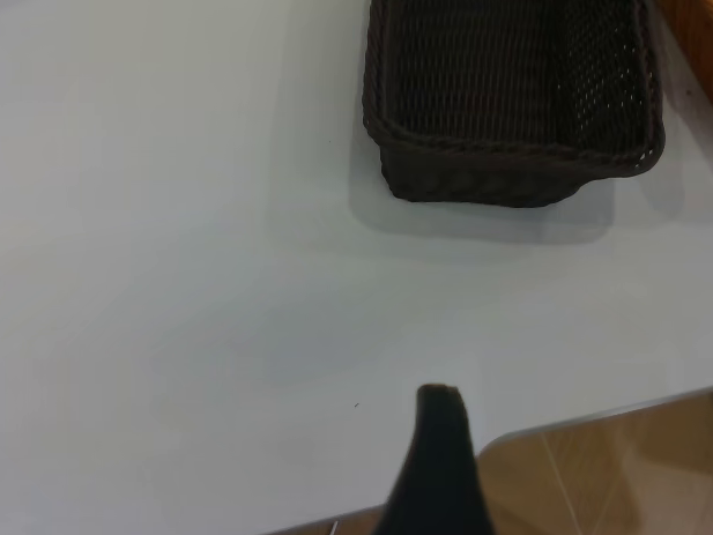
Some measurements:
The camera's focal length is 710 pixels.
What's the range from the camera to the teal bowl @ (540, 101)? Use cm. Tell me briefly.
I don't see a teal bowl.
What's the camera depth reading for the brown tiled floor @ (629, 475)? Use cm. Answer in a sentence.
From the look of it, the brown tiled floor @ (629, 475) is 129.3 cm from the camera.
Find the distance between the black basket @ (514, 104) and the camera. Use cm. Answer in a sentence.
Relative to the camera, the black basket @ (514, 104) sits at a depth of 58.0 cm.
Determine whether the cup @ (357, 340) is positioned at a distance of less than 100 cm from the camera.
The camera can't see the cup from here.
